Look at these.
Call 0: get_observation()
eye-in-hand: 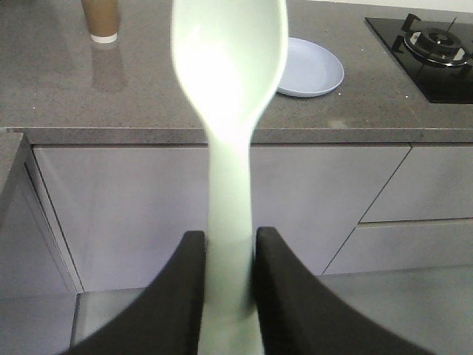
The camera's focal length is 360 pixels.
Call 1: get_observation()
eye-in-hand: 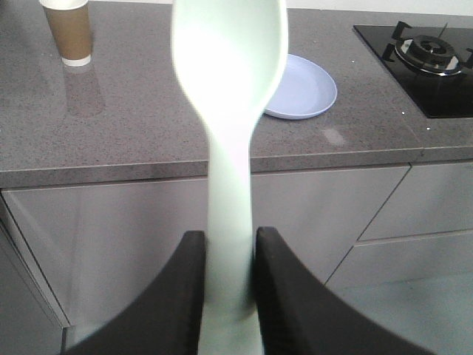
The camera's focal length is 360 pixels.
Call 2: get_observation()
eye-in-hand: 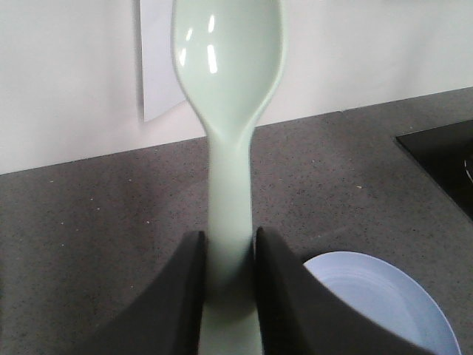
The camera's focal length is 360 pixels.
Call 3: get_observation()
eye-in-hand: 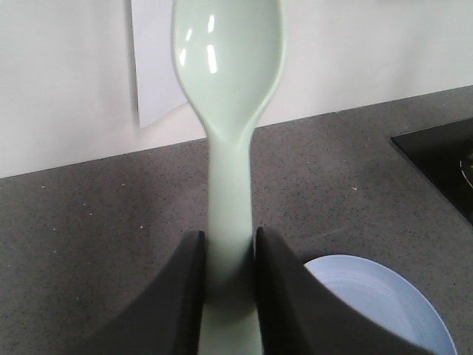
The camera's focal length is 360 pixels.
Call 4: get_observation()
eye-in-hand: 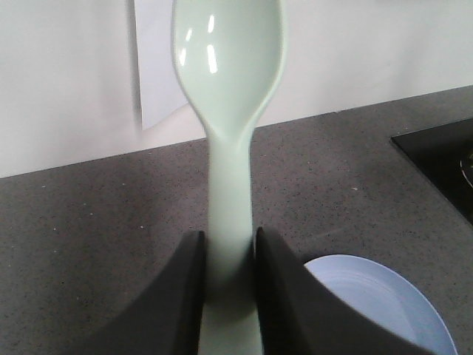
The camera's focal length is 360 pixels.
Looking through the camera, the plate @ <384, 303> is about 48 cm away.
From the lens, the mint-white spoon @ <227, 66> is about 13 cm away.
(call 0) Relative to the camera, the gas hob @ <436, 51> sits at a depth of 95 cm.
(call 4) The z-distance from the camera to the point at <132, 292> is 46 cm.
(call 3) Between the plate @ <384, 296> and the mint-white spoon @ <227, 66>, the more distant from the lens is the plate.
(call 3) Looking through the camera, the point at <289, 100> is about 68 cm away.
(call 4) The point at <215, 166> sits 12 cm from the camera.
